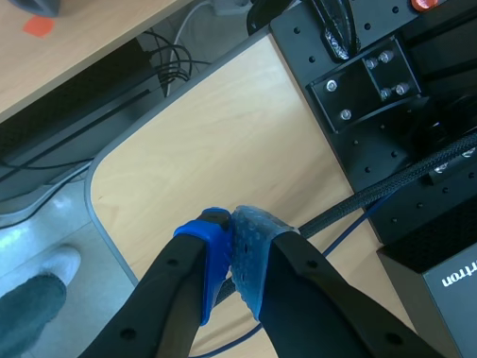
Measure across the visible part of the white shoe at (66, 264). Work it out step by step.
Real size: about 9.6 cm
Endpoints: (48, 255), (77, 270)
Size in the image = sqrt((77 - 48)^2 + (270 - 255)^2) = 33 px
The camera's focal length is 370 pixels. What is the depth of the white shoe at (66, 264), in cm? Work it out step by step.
Depth = focal length * real size / size in the image = 370 * 9.6 / 33 = 107.6 cm
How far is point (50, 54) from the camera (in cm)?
35.9
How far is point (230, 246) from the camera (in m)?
0.130
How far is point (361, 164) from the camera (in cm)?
36.9
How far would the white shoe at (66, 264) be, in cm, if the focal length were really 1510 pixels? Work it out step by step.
Depth = focal length * real size / size in the image = 1510 * 9.6 / 33 = 439.3 cm
